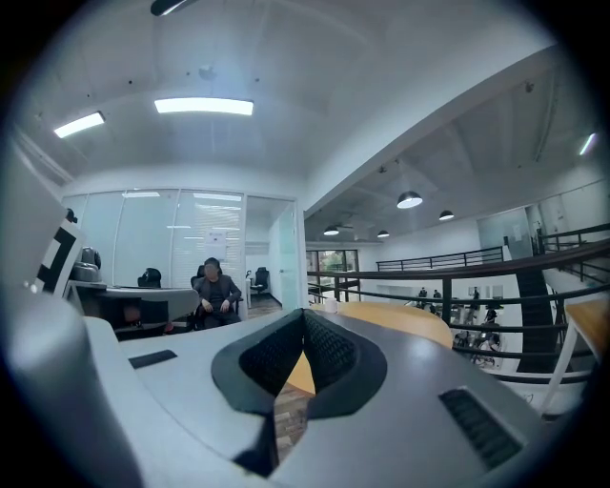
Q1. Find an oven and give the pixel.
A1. I can't tell, because I don't see any oven.

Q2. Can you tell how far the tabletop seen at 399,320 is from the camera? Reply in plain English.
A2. From the lens, the tabletop seen at 399,320 is about 2.2 ft away.

